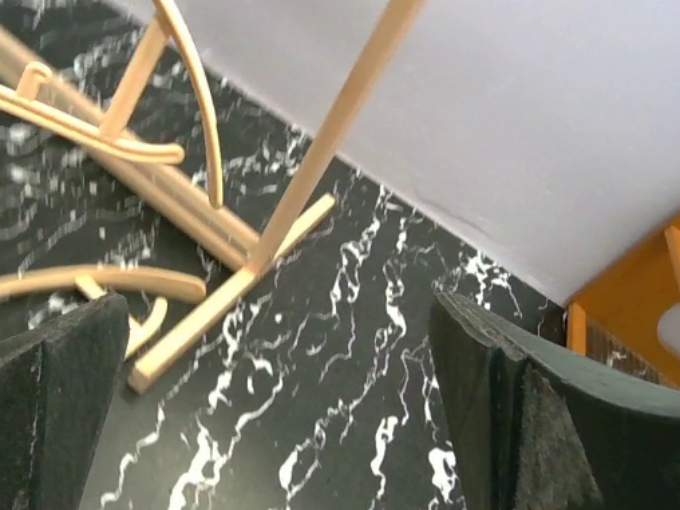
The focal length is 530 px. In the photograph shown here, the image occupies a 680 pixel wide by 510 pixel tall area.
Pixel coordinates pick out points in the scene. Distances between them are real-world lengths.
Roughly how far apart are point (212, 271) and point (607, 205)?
418mm

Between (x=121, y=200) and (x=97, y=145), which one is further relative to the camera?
(x=121, y=200)

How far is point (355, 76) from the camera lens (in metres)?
0.298

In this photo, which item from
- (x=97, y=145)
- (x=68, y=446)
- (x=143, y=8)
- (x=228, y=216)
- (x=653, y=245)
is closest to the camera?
(x=68, y=446)

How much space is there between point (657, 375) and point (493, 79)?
1.283 ft

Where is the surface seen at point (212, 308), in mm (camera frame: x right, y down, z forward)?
(-93, 39, 379)

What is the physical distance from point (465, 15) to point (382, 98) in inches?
4.68

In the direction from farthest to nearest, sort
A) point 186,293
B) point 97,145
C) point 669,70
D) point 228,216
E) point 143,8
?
point 143,8, point 669,70, point 228,216, point 186,293, point 97,145

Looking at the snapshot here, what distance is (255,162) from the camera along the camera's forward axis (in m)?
0.546

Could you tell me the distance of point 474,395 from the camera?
0.383 feet

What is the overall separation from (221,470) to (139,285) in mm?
144

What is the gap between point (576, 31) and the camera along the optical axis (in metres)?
0.495

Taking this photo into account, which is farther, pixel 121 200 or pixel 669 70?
pixel 669 70

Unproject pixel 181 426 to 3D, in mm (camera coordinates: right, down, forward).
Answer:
(-104, 112, 339)

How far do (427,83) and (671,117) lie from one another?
9.09 inches

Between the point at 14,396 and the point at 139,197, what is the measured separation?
38.5cm

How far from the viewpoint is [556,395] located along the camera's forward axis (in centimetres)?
8.3

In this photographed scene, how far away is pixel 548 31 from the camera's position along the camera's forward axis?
1.649 ft

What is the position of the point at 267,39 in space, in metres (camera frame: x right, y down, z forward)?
(-0.084, -0.247, 0.594)

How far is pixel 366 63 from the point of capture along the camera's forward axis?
0.292 m

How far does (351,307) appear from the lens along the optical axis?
1.570ft

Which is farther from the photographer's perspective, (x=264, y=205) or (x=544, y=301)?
(x=544, y=301)

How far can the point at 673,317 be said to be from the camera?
23.45 inches
